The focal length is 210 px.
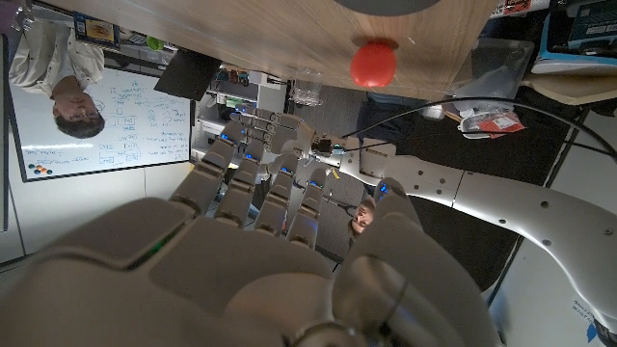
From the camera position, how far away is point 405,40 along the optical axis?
27.4 centimetres

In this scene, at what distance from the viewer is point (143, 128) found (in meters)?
1.912

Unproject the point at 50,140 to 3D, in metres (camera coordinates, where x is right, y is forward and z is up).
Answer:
(-1.708, 1.442, 0.239)

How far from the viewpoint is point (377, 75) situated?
28.5cm

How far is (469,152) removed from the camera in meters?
1.759

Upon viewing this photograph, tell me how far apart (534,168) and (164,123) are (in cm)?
314.0

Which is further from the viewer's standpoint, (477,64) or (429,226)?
(429,226)

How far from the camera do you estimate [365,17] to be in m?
0.230

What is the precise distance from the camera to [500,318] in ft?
5.544

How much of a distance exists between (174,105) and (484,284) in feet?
10.680

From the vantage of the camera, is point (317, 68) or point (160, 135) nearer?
point (317, 68)

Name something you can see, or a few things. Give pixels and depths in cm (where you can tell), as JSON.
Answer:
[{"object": "clear jar", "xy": [308, 89]}, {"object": "red toy apple", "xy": [372, 63], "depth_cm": 28.2}]

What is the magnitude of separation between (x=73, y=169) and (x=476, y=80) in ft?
9.133

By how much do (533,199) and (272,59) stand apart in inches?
22.62

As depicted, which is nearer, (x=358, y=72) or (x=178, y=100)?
(x=358, y=72)

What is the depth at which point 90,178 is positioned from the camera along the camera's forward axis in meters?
1.813

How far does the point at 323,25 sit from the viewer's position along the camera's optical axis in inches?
10.77

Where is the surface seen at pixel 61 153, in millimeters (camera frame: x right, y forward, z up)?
(-1708, 1505, 162)
